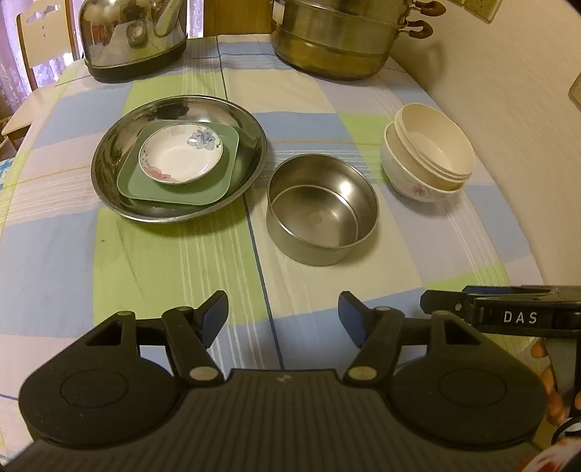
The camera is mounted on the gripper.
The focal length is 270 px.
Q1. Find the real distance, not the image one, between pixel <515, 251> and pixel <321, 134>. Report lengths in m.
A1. About 0.378 m, straight-line.

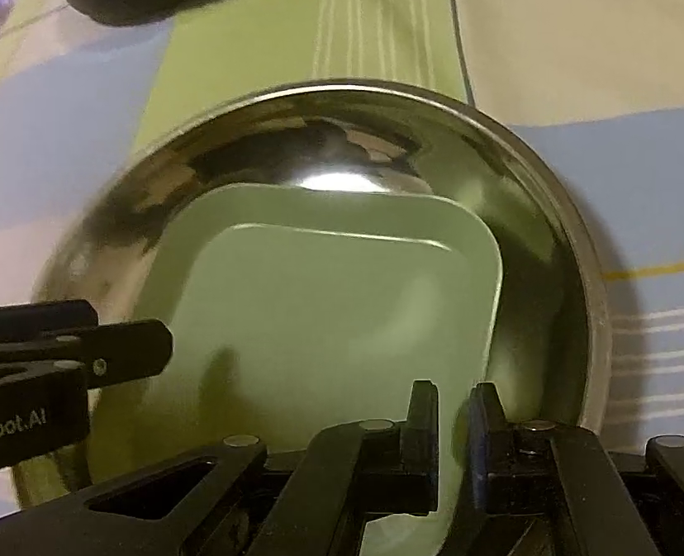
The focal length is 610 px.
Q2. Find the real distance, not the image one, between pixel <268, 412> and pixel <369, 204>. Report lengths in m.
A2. About 0.081 m, straight-line.

